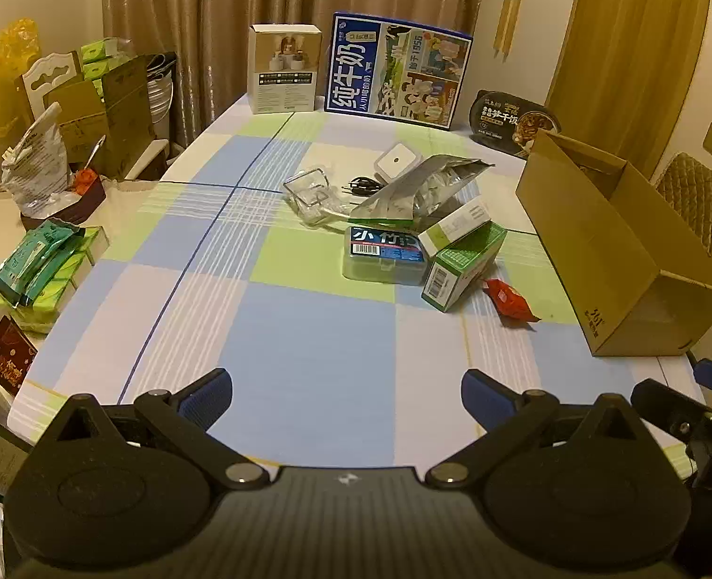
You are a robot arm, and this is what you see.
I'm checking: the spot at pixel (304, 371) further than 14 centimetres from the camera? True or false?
True
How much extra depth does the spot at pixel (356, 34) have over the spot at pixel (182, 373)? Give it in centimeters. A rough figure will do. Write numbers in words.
Twenty-nine centimetres
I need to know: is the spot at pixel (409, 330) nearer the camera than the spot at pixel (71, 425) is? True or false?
False
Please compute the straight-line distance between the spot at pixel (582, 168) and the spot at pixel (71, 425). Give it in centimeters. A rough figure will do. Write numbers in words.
Sixty-six centimetres
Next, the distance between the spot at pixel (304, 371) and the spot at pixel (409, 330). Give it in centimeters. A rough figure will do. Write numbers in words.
Ten centimetres
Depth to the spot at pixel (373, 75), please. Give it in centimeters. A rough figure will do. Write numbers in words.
Sixty-one centimetres
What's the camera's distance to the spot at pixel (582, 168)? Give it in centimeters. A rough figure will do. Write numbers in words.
Forty-eight centimetres
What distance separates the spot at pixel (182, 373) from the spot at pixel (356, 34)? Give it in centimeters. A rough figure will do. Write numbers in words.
Sixty-four centimetres
